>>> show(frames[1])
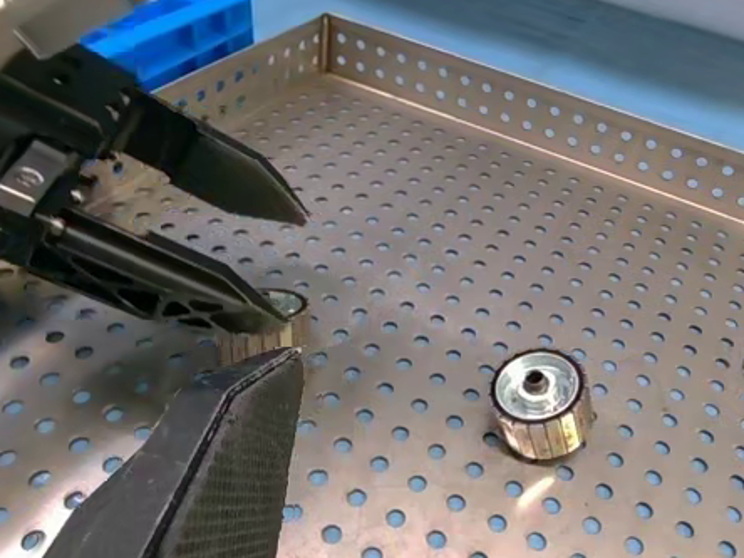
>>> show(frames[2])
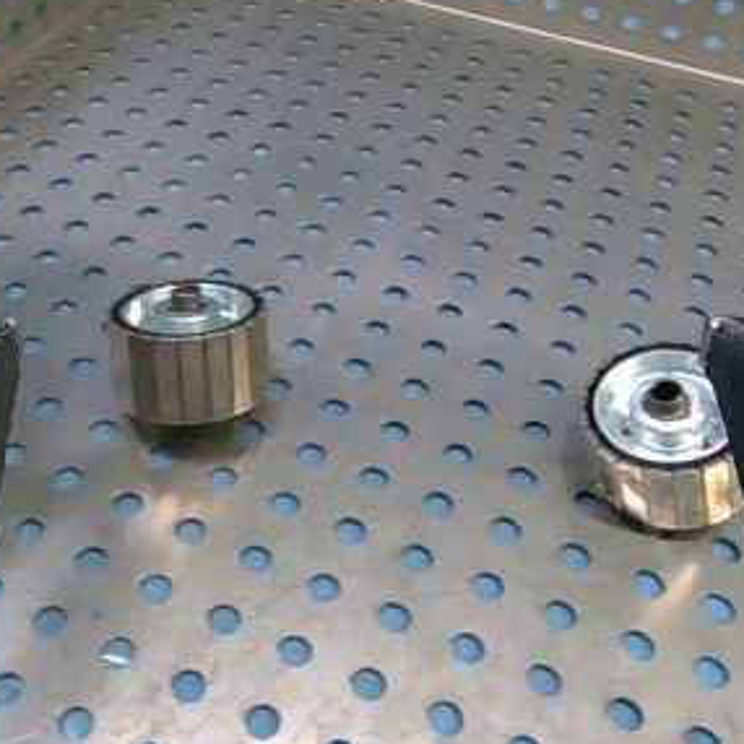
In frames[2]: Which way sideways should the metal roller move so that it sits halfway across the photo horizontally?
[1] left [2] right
2
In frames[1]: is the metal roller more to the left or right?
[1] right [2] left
1
